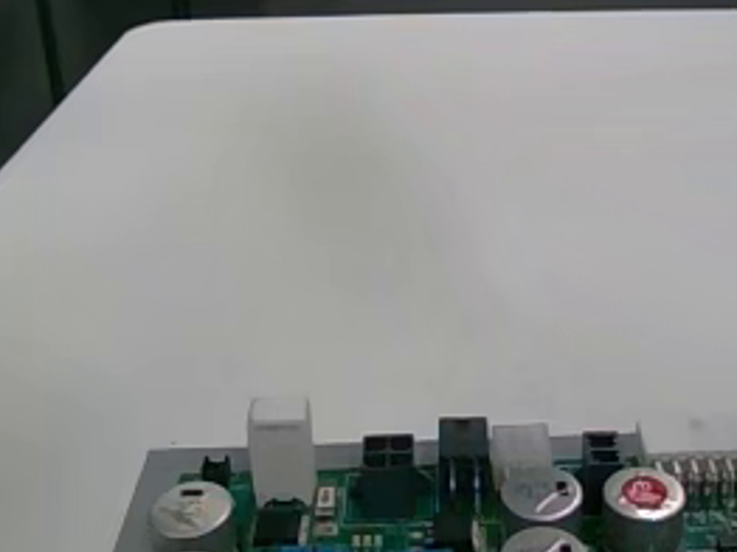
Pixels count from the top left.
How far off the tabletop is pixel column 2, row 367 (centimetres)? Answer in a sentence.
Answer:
Relative to the tabletop, the height of pixel column 2, row 367 is 0.0 cm.
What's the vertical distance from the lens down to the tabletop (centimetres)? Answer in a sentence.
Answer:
The lens's height over the tabletop is 31.2 cm.
